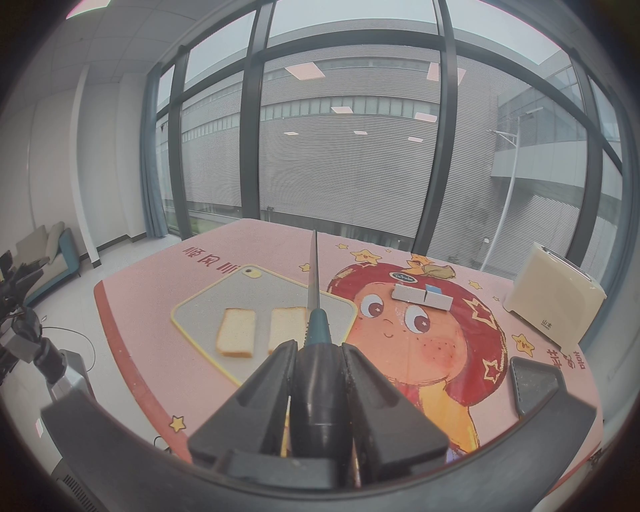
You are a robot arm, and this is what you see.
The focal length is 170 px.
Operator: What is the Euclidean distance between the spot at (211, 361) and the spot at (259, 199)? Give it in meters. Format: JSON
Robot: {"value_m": 1.567}
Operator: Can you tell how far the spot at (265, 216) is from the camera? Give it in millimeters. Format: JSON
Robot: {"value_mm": 1594}
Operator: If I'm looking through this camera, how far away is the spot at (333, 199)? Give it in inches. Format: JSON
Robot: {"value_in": 50.8}
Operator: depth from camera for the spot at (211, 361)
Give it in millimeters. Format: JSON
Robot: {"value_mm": 170}
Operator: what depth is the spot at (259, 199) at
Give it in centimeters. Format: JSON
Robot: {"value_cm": 153.0}
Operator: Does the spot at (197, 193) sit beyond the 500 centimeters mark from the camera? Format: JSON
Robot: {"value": false}
